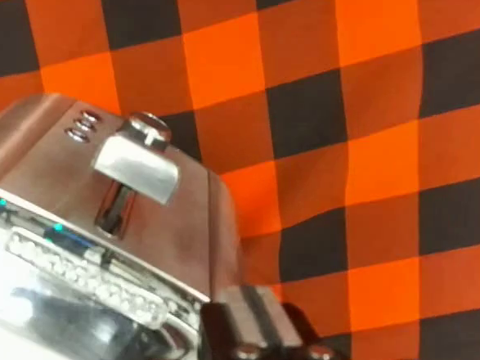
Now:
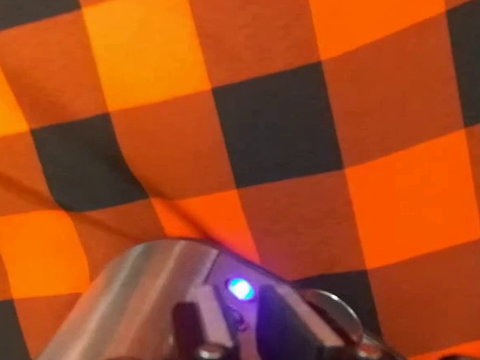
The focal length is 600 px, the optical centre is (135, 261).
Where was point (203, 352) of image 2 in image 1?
on the gripper
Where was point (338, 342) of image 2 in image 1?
on the gripper
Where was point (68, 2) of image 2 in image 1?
out of view
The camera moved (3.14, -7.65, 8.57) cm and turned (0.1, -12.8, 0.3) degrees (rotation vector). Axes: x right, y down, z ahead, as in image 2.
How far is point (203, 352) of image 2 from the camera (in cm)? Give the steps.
Same point in image 1: it moves with the camera, so can't triangulate
Depth by eye ≈ 12.9 cm
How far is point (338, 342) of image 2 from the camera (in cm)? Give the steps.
Same point in image 1: it moves with the camera, so can't triangulate
Depth by eye ≈ 13.8 cm
